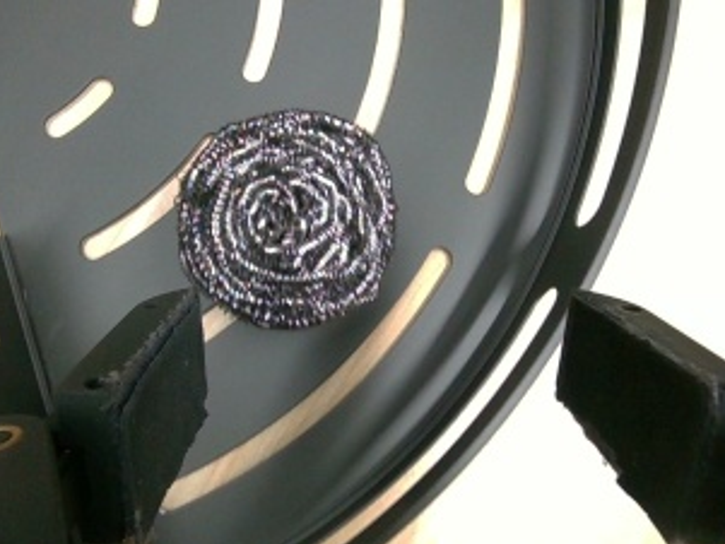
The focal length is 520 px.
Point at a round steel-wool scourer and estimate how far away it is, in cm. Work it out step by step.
Location: (285, 198)
Endpoints: (286, 111), (286, 326)
Size in the image = 326 - 111 = 215 px
Physical size: about 5.4 cm
Depth = focal length * physical size / size in the image = 520 * 5.4 / 215 = 13.1 cm
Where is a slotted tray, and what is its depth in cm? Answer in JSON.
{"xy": [30, 49], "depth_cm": 16.8}
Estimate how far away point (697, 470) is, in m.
0.068
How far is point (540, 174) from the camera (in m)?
0.170
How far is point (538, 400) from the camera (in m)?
0.166
